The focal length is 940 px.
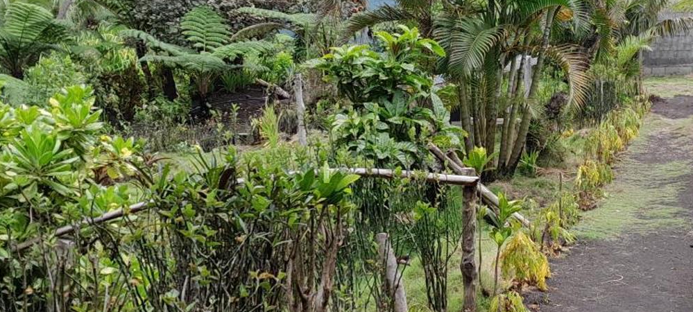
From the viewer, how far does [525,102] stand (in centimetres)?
986

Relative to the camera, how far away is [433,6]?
9256 mm

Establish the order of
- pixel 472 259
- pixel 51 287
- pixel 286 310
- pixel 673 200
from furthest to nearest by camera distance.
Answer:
pixel 673 200 > pixel 472 259 > pixel 286 310 > pixel 51 287

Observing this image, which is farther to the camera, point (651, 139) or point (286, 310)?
point (651, 139)

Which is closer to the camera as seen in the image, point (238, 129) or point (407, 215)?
point (407, 215)

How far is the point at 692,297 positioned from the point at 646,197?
3.26m

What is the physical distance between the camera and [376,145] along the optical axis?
5493 mm

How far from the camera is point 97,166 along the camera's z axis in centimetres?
386

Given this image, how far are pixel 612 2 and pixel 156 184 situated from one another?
810cm

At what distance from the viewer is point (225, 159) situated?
3676 millimetres

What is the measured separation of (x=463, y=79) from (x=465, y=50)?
806 millimetres

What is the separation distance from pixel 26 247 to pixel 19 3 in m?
10.6

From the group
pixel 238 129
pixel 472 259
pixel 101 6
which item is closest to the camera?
pixel 472 259

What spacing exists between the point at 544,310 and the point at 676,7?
4.63 m

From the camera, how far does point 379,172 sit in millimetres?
4985

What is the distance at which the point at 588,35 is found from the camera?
1086 centimetres

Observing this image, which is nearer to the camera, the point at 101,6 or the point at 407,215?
the point at 407,215

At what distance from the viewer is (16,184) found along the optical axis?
10.6ft

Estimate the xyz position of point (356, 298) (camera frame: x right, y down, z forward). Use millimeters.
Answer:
(53, 683, 4521)

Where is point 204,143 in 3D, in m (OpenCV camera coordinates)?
(-1.78, -0.15, 12.18)

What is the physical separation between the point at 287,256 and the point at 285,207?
21 cm

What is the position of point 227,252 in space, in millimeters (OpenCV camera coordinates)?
(-398, 324, 3233)

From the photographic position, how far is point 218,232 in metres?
3.25
